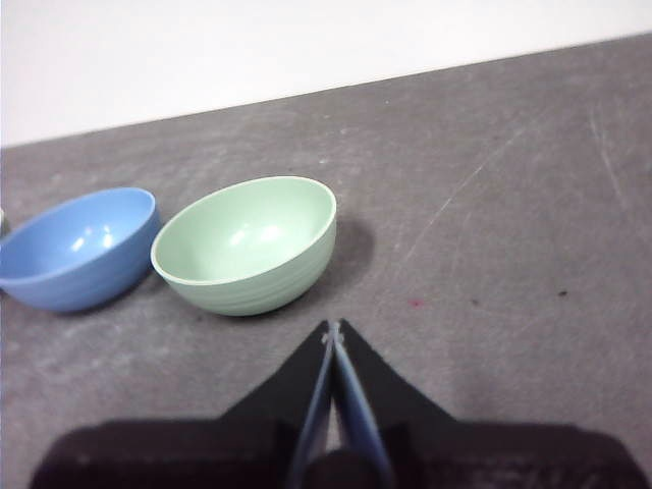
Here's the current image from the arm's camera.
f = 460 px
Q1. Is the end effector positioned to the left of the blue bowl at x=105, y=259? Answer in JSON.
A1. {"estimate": false}

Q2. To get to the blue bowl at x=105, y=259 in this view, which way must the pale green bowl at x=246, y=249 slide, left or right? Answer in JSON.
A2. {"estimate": "left"}

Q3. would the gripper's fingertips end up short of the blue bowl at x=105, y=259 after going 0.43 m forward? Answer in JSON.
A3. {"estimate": false}

